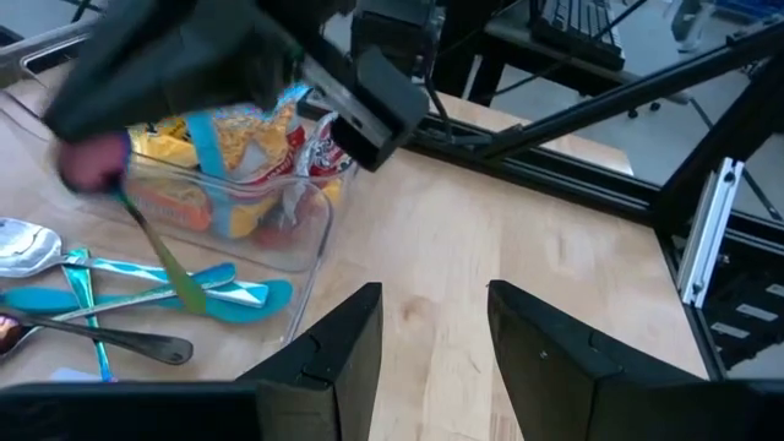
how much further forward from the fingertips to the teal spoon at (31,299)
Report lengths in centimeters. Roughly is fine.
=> 13cm
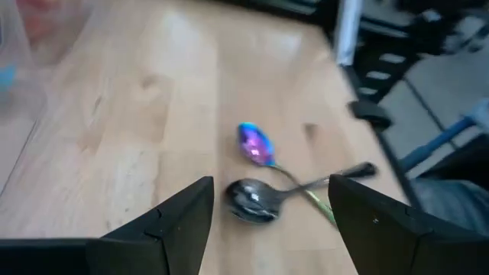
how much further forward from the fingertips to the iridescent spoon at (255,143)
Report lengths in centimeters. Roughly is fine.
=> 11cm
